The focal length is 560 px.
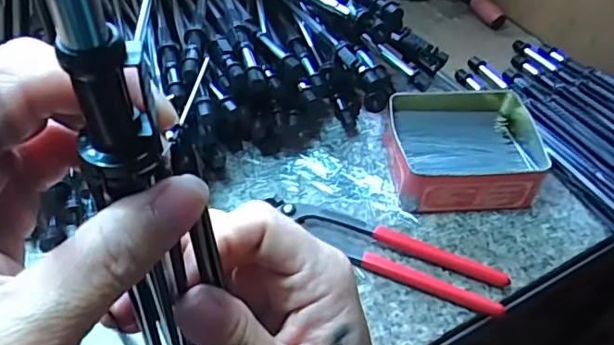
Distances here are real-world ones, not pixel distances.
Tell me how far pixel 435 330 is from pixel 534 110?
0.940ft

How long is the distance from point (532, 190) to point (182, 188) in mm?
389

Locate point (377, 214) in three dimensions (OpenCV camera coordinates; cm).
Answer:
(5.9, 3.5, 46.9)

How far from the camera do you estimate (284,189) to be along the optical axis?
48.3 centimetres

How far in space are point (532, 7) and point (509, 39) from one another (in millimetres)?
62

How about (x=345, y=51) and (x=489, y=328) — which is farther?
(x=489, y=328)

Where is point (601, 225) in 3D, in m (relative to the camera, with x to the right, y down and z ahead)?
(0.245, 0.044, 0.465)

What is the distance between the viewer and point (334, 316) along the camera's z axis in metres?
0.21

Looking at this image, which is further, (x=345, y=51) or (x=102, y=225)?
(x=345, y=51)

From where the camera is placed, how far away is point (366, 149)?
20.39 inches

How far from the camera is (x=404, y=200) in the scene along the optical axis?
1.525 feet

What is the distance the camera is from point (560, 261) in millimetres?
443

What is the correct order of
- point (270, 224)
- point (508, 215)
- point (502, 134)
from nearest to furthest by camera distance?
point (270, 224)
point (508, 215)
point (502, 134)

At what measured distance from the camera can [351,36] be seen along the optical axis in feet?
1.74

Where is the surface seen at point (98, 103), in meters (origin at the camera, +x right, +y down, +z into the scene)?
(-0.047, -0.016, 0.125)

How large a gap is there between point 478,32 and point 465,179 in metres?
0.33

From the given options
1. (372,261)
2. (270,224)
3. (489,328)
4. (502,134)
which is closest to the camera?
(270,224)

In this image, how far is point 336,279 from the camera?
0.680 ft

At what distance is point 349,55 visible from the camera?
19.50 inches

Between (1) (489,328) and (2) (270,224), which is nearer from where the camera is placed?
(2) (270,224)

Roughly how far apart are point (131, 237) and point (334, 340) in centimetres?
9.9

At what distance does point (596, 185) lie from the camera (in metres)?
0.49
